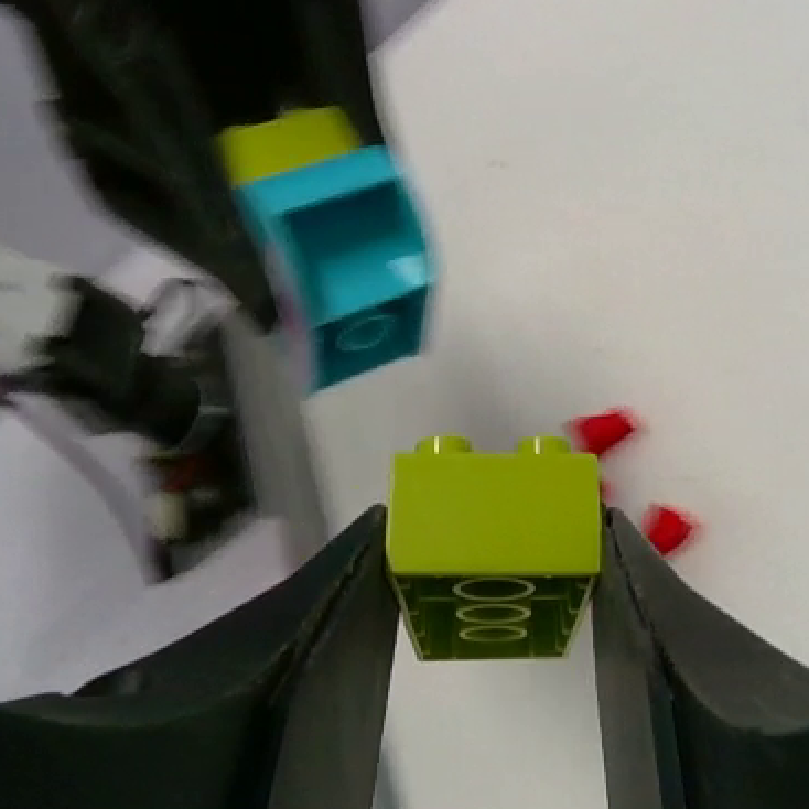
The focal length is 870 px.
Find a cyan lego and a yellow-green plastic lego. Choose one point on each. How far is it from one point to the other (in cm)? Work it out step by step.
Cyan lego: at (338, 221), depth ≈ 19.1 cm
Yellow-green plastic lego: at (303, 137), depth ≈ 20.9 cm
Difference across the image ≈ 2.8 cm
Depth difference = 20.9 - 19.1 = 1.8 cm
Straight-line distance = sqrt(difference across the image^2 + depth difference^2) = sqrt(2.8^2 + 1.8^2) = 3.3 cm
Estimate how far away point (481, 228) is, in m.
0.587
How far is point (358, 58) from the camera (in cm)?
21.2
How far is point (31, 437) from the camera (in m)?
0.817
